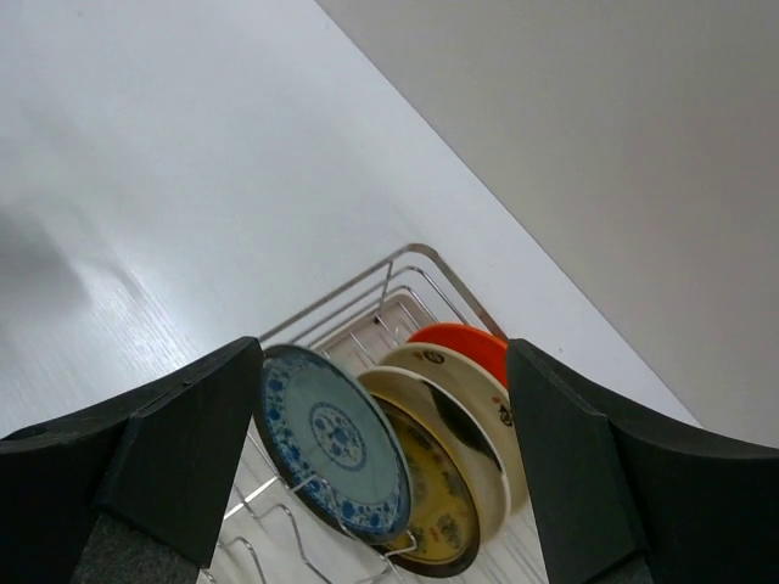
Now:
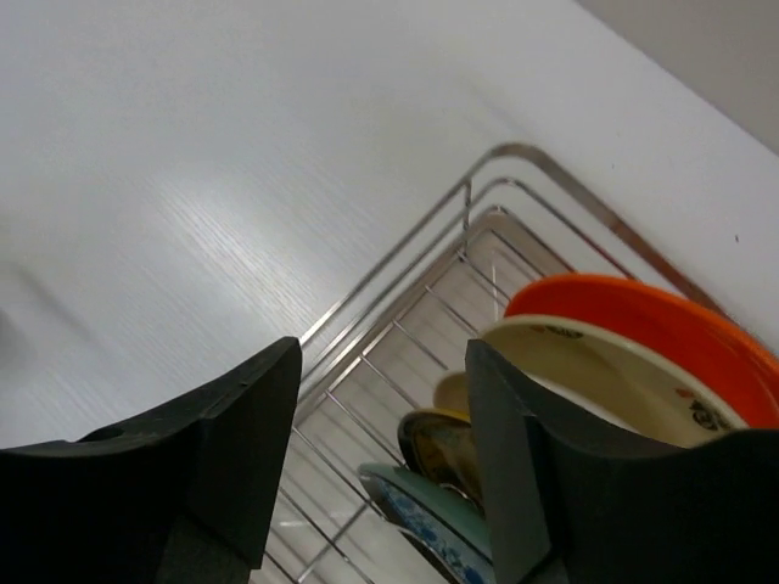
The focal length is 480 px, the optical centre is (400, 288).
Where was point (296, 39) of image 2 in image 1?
[283, 148]
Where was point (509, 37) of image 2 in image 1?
[429, 180]
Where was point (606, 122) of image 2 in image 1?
[485, 247]
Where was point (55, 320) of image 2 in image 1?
[45, 306]
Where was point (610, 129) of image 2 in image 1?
[487, 252]
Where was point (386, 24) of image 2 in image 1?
[348, 153]
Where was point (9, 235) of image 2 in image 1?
[23, 235]
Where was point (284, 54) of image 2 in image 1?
[273, 155]
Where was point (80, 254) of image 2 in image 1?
[81, 261]
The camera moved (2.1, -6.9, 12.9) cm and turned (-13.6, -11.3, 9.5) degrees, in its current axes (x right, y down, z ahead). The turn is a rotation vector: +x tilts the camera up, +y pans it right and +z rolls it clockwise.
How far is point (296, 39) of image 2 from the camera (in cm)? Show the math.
Same point in image 1: (283, 148)
Lens distortion: small
Corrected for the turn = (283, 148) rotated by (13.6, 11.3, -9.5) degrees = (341, 36)
Parallax in x = 341 - 296 = 45 px
Pixels from centre = 341 - 400 = -59 px
Depth = (focal length × move right - pixels from centre × move ahead) / parallax = (480 × 2.1 - (-59) × 12.9) / 45 = (1008 - (-761.1)) / 45 = 1769.1 / 45 = 39.3 cm
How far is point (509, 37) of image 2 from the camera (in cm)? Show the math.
Same point in image 1: (429, 180)
Lens distortion: small
Corrected for the turn = (429, 180) rotated by (13.6, 11.3, -9.5) degrees = (503, 33)
Parallax in x = 503 - 509 = -6 px, too small to triangulate
Depth ≈ 40.0 cm
